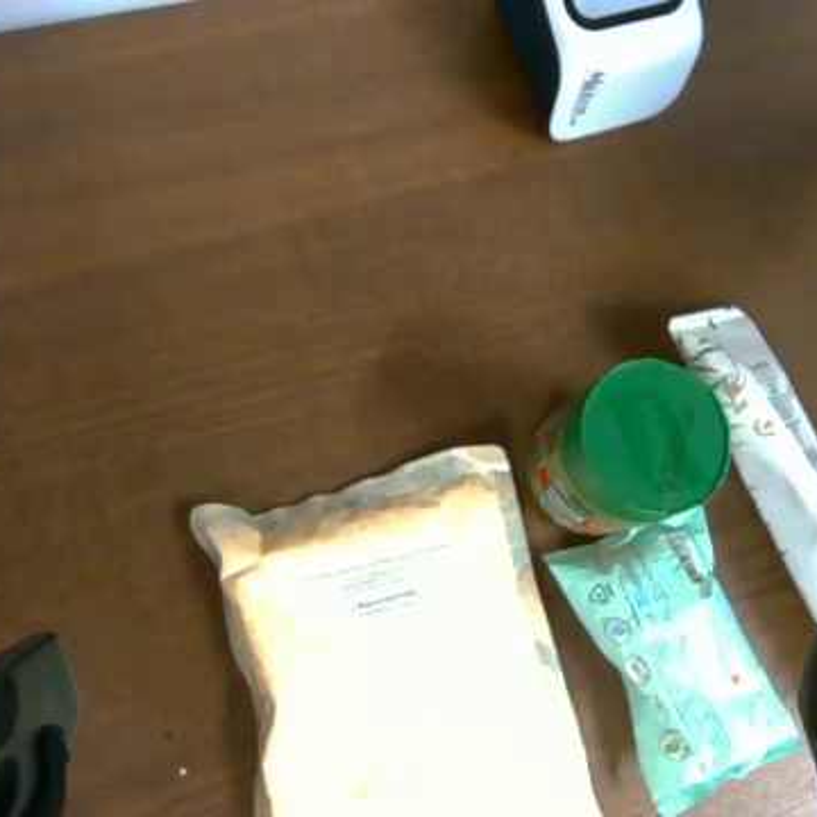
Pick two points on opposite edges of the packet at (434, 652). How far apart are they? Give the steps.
Physical span ≈ 13.4 cm
Endpoints: (253, 694), (547, 627)
Span in pixels = sqrt((547 - 253)^2 + (694 - 627)^2) = 302 px
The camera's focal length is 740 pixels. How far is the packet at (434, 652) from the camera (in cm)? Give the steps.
Depth = focal length * physical span / span in pixels = 740 * 13.4 / 302 = 32.8 cm
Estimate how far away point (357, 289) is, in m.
0.39
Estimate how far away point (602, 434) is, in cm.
29.7
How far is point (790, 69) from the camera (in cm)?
47.5
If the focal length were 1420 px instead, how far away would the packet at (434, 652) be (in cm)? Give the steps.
Depth = focal length * physical span / span in pixels = 1420 * 13.4 / 302 = 63.0 cm
